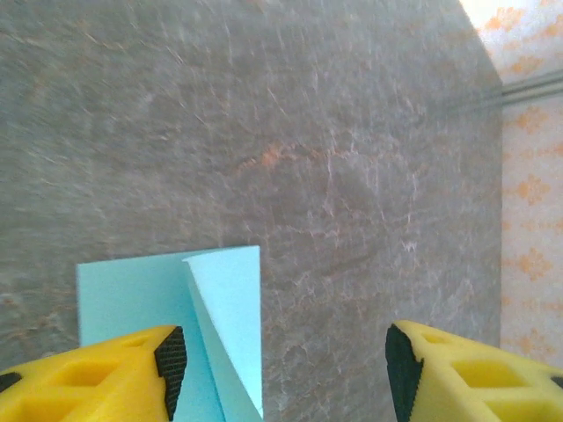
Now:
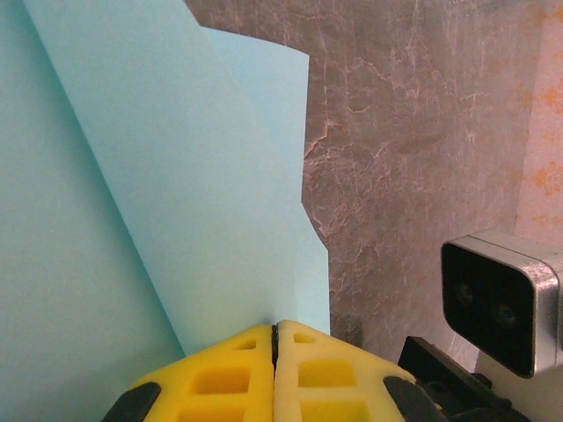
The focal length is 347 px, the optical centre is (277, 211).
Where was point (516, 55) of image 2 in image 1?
[464, 169]
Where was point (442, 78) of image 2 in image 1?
[366, 214]
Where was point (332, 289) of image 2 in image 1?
[263, 378]
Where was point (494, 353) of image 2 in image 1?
moved
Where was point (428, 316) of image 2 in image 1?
[375, 400]
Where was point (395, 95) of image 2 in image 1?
[314, 239]
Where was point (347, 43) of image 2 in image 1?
[267, 220]
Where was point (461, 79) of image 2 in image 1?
[389, 208]
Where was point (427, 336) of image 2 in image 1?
[375, 418]
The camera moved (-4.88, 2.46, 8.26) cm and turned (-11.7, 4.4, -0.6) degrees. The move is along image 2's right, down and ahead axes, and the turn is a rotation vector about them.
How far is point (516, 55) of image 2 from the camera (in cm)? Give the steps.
In image 1: (464, 169)
Lens distortion: small
Corrected for the turn = (464, 169) rotated by (11.7, -4.4, 0.6) degrees = (439, 99)
Shift in x = 439 - 516 = -77 px
Pixels from centre = 439 - 277 = 162 px
Depth = (focal length × move right - pixels from centre × move ahead) / shift = (347 × (-4.88) - 162 × 8.26) / (-77) = (-1693.36 - 1338.12) / (-77) = -3031.48 / (-77) = 39.4 cm
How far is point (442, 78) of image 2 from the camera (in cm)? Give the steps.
In image 1: (366, 214)
Lens distortion: small
Corrected for the turn = (366, 214) rotated by (11.7, -4.4, 0.6) degrees = (340, 144)
Shift in x = 340 - 442 = -102 px
Pixels from centre = 340 - 277 = 63 px
Depth = (focal length × move right - pixels from centre × move ahead) / shift = (347 × (-4.88) - 63 × 8.26) / (-102) = (-1693.36 - 520.38) / (-102) = -2213.74 / (-102) = 21.7 cm
